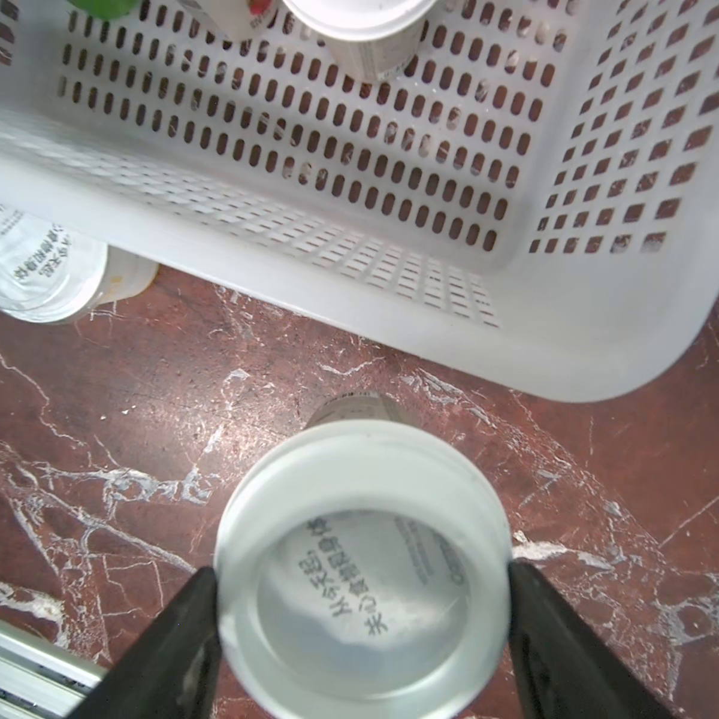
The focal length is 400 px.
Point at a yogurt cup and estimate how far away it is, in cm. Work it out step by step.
Location: (356, 560)
Opposite edges: (215, 556), (510, 556)
Apparent span = 510 - 215 = 295 px
Physical span ~ 6.3 cm
Distance from the camera = focal length * physical span / apparent span = 400 * 6.3 / 295 = 8.5 cm
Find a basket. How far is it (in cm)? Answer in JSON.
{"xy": [504, 211], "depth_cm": 21.4}
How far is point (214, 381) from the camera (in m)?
0.244
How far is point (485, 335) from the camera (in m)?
0.128
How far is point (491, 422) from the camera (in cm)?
23.4
